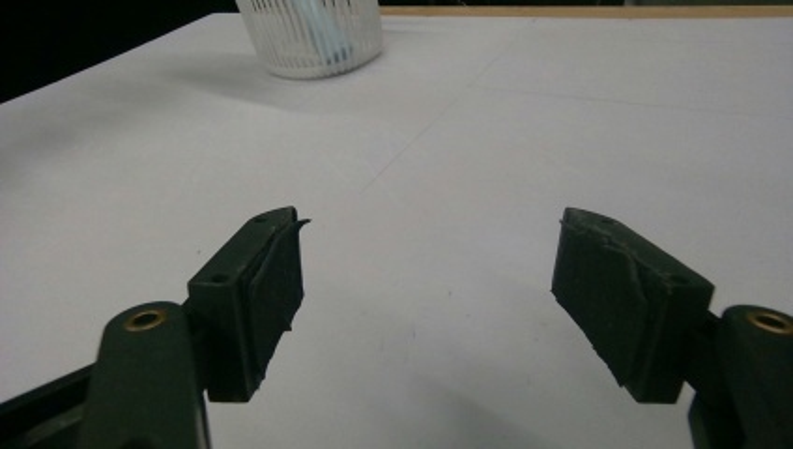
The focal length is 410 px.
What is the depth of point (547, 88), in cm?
27.5
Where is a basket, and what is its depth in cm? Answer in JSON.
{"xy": [313, 36], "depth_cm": 32.9}
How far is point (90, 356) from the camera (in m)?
0.170
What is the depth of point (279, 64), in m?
0.356
